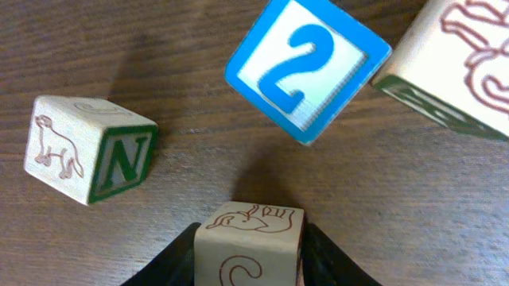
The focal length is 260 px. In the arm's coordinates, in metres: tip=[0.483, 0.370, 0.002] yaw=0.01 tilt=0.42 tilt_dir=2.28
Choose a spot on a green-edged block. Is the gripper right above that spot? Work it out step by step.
Green-edged block: pixel (128, 142)
Where the gripper would land: (251, 236)
Error right in the image ≈ -0.046 m
Error up in the image ≈ 0.034 m
Image right, in the arm's axes = (cos(yaw), sin(yaw)) = (cos(0.01), sin(0.01)) = (1.000, 0.010)
Image up, in the arm's axes = (-sin(yaw), cos(yaw)) = (-0.010, 1.000)
Move = error right × image right + error up × image up = -0.046 × (1.000, 0.010) + 0.034 × (-0.010, 1.000) = (-0.046, 0.034) m
New position = tip + move = (0.483, 0.370) + (-0.046, 0.034) = (0.437, 0.404) m
Distance to move = √((-0.046)² + 0.034²) = 0.057 m
Lined up (within 0.02 m)? 0.057 ≥ 0.02, so no
